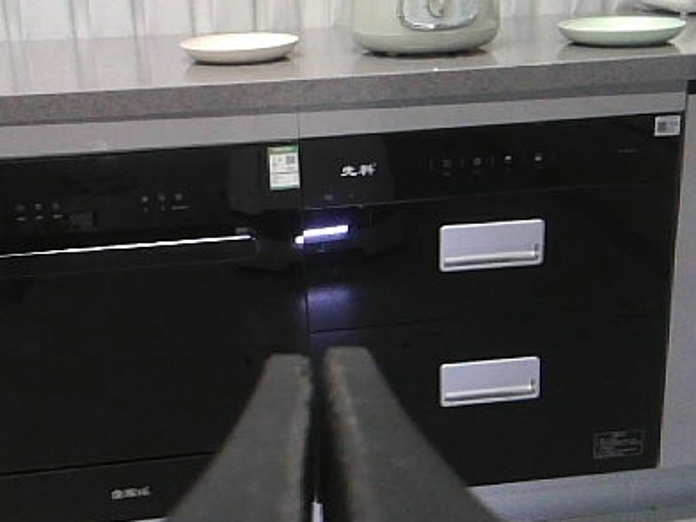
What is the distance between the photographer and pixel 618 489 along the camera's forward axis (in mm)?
1594

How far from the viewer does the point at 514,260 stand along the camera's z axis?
139.7 centimetres

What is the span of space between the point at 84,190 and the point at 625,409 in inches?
37.42

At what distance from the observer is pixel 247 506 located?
81 mm

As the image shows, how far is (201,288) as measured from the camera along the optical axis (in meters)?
1.332

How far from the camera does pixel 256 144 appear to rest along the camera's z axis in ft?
4.162

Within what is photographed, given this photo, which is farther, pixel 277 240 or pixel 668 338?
pixel 668 338

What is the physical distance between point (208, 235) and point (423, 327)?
373mm

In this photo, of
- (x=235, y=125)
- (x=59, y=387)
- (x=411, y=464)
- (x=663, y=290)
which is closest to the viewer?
(x=411, y=464)

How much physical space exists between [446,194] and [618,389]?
1.522ft

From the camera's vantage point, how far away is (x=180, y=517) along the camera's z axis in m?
0.081

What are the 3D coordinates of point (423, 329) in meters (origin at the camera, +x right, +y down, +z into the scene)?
(0.119, 0.108, 1.420)

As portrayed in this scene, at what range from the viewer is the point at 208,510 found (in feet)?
0.266

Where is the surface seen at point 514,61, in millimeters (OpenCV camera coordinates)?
(245, -295, 1299)

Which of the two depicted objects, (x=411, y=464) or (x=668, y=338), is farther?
(x=668, y=338)

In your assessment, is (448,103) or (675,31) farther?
(675,31)

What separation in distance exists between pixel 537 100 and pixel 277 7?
70.9cm

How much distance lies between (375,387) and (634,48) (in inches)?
53.78

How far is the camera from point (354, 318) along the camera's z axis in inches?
54.90

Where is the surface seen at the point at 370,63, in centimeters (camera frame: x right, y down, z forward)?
(3.5, -30.5, 134.9)

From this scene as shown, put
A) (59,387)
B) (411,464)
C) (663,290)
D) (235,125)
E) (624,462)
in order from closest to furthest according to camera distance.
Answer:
1. (411,464)
2. (235,125)
3. (59,387)
4. (663,290)
5. (624,462)

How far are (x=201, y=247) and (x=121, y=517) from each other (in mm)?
490

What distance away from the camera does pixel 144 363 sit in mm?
1362
